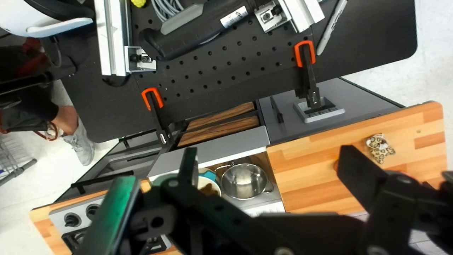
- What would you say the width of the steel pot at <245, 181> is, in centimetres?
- 13.4 centimetres
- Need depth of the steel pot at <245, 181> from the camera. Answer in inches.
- 30.1 inches
